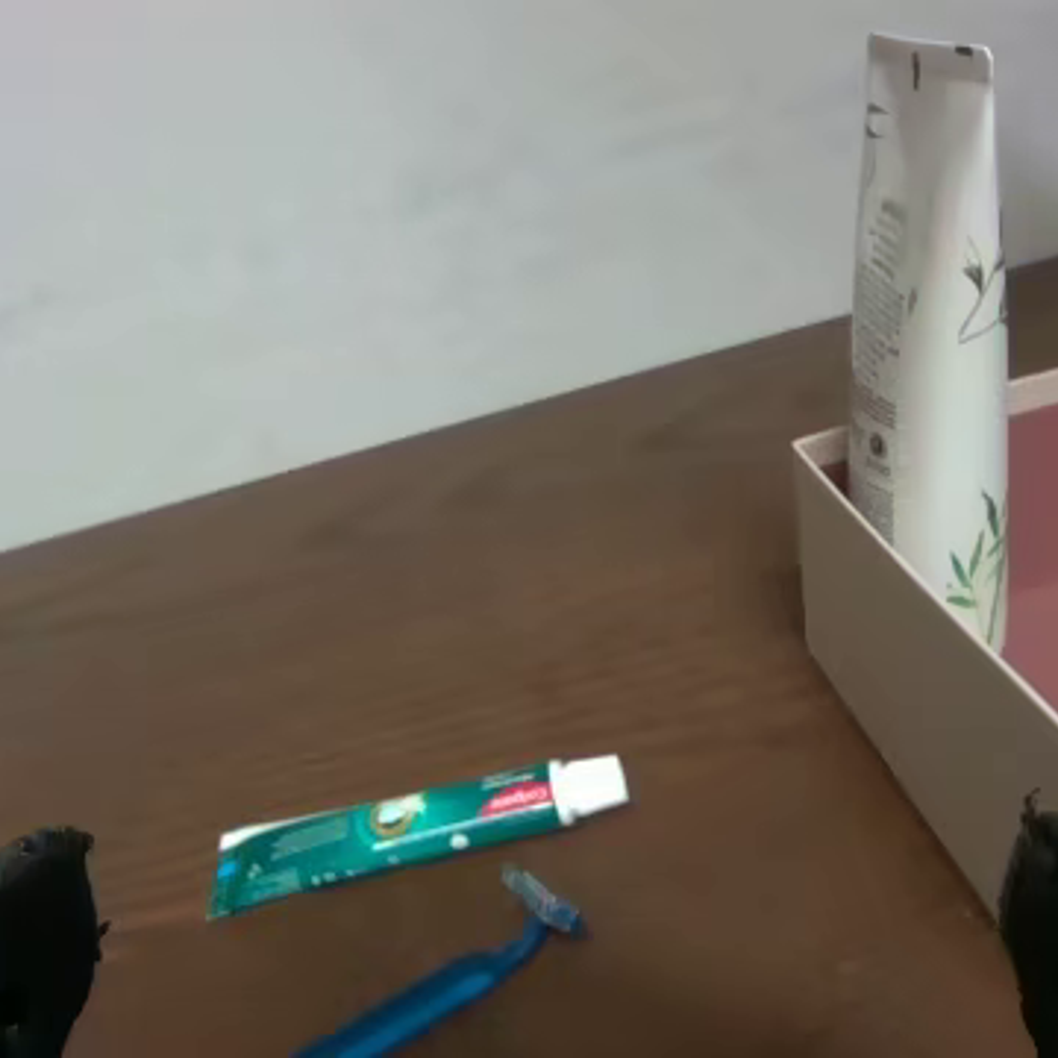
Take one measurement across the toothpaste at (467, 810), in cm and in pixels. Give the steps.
Real size ≈ 14.4 cm
Endpoints: (215, 876), (622, 771)
Size in pixels = sqrt((622 - 215)^2 + (876 - 771)^2) = 420 px
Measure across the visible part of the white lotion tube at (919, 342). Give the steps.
Real size ≈ 4.2 cm
Endpoints: (853, 342), (1006, 342)
Size in pixels = 1006 - 853 = 153 px
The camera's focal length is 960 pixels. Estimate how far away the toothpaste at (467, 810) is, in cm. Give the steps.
Depth = focal length * real size / size in pixels = 960 * 14.4 / 420 = 32.9 cm
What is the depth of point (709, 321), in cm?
62.7
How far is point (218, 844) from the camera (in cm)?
34.6
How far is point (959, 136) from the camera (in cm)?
22.0
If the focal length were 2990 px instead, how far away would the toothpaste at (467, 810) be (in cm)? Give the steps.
Depth = focal length * real size / size in pixels = 2990 * 14.4 / 420 = 102.5 cm
